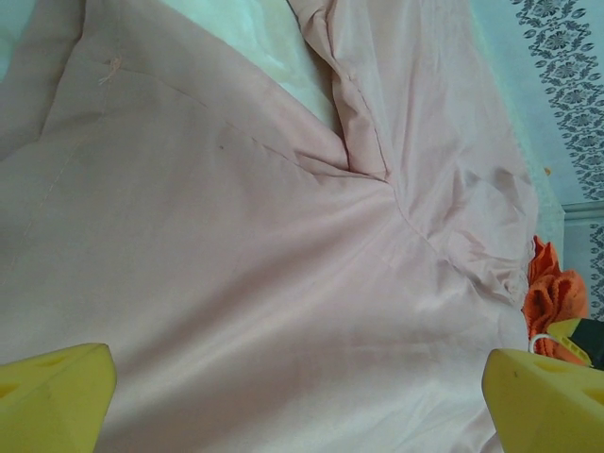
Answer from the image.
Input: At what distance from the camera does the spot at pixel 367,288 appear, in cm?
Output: 27.5 cm
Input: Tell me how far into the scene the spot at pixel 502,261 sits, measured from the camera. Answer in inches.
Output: 17.0 in
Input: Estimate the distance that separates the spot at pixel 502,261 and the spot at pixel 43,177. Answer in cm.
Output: 45.0 cm
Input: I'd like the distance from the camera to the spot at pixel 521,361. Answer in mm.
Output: 81 mm
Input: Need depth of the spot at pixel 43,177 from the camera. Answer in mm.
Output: 138 mm
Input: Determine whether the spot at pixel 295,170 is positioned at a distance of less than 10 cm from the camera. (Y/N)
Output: N
